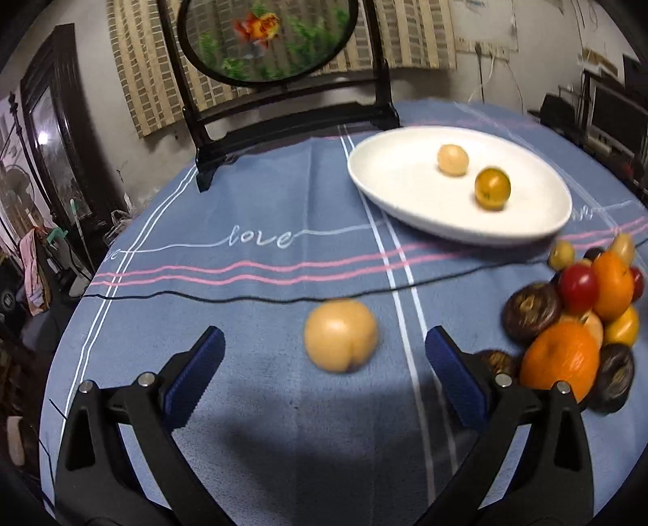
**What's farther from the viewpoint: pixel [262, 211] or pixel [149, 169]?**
pixel [149, 169]

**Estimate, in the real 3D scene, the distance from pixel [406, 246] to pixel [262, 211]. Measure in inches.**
6.3

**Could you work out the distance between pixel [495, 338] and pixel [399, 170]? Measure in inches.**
8.6

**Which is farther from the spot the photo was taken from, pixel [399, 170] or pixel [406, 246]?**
pixel [399, 170]

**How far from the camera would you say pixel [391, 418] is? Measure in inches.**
4.2

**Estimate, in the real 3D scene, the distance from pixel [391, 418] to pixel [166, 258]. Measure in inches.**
10.2

